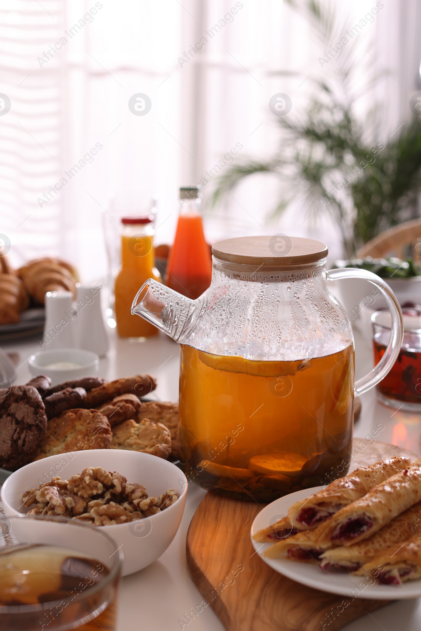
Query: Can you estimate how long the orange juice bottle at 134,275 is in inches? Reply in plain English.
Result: Approximately 6.2 inches.
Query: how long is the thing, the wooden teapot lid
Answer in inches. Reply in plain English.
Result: It comes to about 3.6 inches.
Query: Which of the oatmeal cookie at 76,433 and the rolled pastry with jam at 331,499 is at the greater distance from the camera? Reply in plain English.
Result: It would be the oatmeal cookie.
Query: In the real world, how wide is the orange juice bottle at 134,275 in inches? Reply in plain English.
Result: 2.1 inches
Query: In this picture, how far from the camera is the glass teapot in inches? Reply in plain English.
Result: 27.6 inches or so.
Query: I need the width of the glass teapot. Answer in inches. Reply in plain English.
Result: 8.3 inches wide.
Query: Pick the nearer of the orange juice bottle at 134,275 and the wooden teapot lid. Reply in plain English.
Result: Should be the wooden teapot lid.
